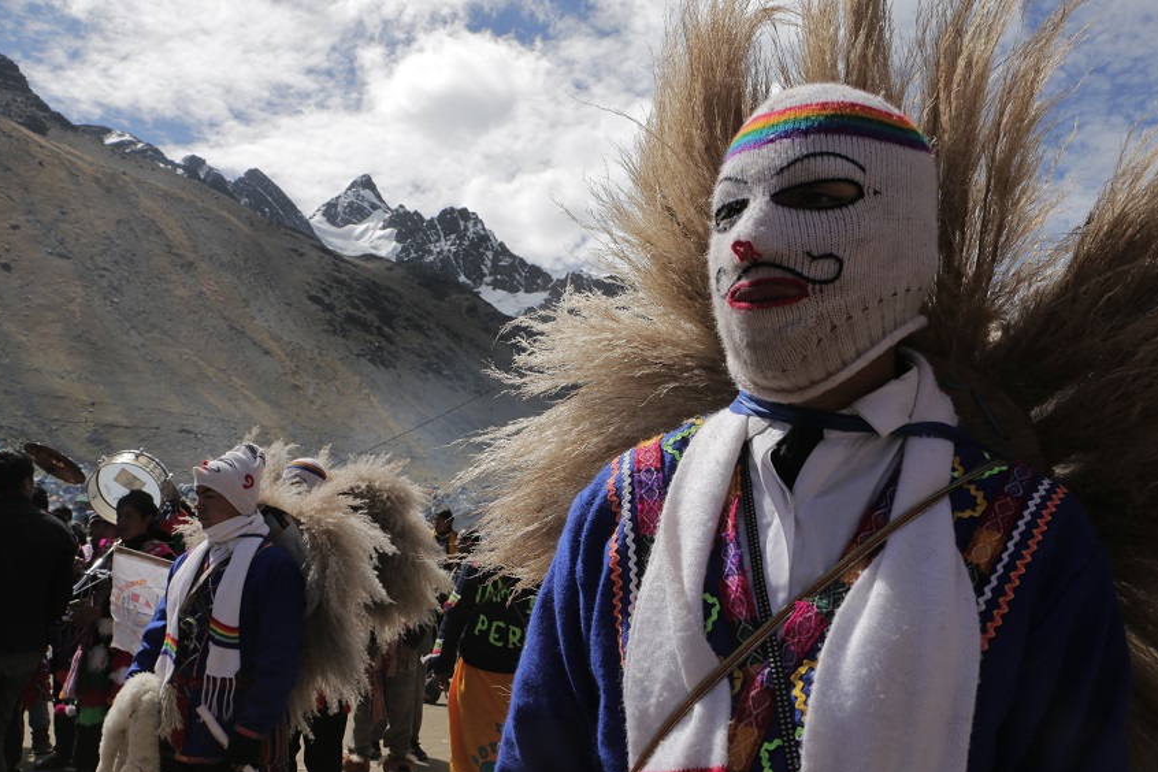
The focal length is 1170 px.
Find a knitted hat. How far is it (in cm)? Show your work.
Pixel: (820, 238)
Opposite edges: (786, 401), (850, 88)
Size in the image = sqrt((850 - 786)**2 + (401 - 88)**2) = 319 px
True size ~ 30.3 cm
Depth = focal length * true size / size in the image = 1170 * 30.3 / 319 = 111.1 cm
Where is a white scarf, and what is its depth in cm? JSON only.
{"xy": [852, 697], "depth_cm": 96.9}
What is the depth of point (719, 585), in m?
1.070
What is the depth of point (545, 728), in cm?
112.4
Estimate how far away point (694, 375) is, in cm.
138.9
